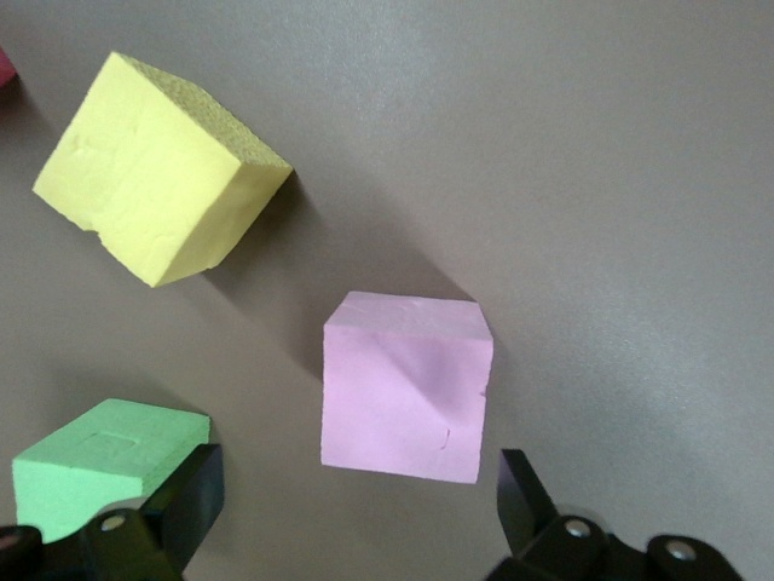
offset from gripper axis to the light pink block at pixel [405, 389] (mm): 16 to the right, then 25 up
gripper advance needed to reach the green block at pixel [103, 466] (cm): 4.0
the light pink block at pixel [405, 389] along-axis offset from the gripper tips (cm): 1.6
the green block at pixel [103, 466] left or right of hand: left
